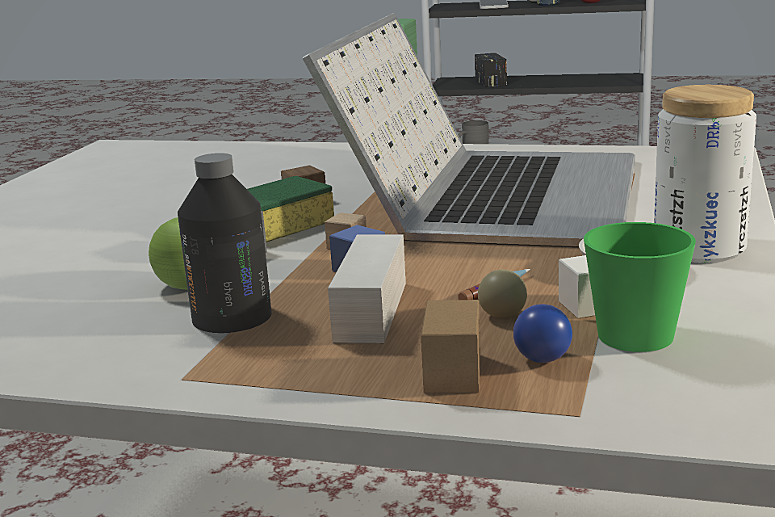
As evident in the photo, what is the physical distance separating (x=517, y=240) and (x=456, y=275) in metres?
0.094

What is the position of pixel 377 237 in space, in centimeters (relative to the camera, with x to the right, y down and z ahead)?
(-0.9, -1.8, 87.1)

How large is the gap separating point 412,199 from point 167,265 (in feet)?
0.937

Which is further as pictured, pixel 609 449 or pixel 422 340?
pixel 422 340

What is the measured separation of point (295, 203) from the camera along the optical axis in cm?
103.6

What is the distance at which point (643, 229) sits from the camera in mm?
772

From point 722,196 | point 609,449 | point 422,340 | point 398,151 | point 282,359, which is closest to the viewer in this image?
point 609,449

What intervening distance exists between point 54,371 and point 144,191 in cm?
50.1

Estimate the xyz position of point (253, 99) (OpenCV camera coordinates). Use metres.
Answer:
(-0.701, -0.828, 5.197)

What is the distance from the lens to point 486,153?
4.155 feet

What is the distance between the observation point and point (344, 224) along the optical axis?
0.971 metres

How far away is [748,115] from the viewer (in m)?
0.865

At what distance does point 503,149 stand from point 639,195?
0.269 meters

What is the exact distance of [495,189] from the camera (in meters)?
1.110

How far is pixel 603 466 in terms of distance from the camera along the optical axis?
619mm

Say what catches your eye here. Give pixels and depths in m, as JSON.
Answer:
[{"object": "sponge", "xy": [293, 205], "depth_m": 1.035}, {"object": "ball", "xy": [502, 293], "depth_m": 0.787}]

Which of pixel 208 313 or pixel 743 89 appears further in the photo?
pixel 743 89

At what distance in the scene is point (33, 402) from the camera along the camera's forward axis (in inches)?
28.56
